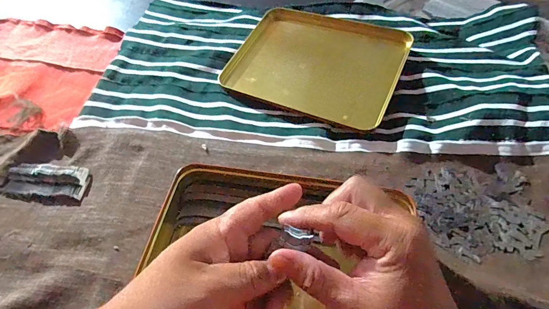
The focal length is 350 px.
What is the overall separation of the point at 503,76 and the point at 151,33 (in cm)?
55.7

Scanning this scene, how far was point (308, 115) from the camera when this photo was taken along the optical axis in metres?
0.486

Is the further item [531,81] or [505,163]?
[531,81]

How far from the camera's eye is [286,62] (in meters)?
0.546

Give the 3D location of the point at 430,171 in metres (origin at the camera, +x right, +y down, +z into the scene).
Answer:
(0.188, 0.021, 0.426)

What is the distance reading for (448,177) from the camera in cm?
42.1

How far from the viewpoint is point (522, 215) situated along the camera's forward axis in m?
0.395

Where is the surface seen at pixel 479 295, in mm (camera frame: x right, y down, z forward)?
(199, 137, 345)

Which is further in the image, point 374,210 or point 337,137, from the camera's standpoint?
point 337,137

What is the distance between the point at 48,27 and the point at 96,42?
112mm

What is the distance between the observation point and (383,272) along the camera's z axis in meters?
0.212

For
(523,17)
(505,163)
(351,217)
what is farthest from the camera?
(523,17)

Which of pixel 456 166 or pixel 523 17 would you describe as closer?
pixel 456 166

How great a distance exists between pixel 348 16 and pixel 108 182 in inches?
18.20

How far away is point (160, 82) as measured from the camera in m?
0.517

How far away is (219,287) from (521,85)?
48.4cm

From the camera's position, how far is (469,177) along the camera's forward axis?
1.380 ft

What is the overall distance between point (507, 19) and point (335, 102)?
1.149ft

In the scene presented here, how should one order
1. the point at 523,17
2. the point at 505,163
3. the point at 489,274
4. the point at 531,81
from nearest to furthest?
the point at 489,274, the point at 505,163, the point at 531,81, the point at 523,17

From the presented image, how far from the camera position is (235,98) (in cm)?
50.6

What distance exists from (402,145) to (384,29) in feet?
0.735

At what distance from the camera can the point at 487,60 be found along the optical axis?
20.43 inches

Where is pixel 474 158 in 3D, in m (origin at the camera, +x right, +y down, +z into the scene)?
(0.244, 0.004, 0.433)
